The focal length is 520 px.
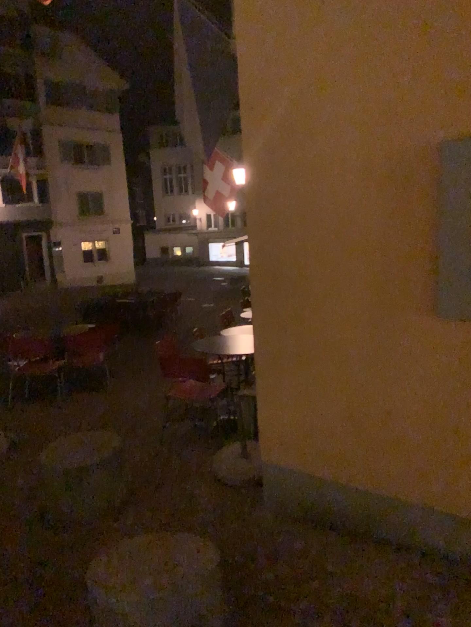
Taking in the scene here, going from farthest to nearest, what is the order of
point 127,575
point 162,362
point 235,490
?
point 162,362 → point 235,490 → point 127,575

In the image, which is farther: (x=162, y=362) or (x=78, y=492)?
(x=162, y=362)

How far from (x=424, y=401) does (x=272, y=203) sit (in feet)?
3.81

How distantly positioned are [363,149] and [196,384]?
2.32 meters

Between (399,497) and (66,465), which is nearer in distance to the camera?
(399,497)

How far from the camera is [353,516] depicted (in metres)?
2.59

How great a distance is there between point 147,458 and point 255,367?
169cm

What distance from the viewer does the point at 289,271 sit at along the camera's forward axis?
2.56 meters

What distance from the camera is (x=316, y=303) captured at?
2.50m

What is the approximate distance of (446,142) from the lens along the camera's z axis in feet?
6.67

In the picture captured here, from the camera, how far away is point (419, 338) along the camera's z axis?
2.24m

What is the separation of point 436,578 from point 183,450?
2.34 metres

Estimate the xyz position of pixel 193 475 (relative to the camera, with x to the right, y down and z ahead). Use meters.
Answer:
(-0.29, 1.19, 3.67)

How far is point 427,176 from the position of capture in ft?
6.89

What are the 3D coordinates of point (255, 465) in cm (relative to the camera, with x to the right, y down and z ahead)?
(13, 103, 338)

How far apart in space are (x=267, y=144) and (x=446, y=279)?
1049 millimetres

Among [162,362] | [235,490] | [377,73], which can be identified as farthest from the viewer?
[162,362]

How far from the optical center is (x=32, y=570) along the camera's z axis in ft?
8.65

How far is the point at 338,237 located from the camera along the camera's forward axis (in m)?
2.38

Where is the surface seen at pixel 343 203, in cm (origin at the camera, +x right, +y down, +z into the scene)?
(49, -46, 233)

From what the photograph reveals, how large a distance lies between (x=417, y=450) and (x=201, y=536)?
4.18ft

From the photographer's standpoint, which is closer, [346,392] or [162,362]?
[346,392]

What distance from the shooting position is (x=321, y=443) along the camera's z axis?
2.63 metres
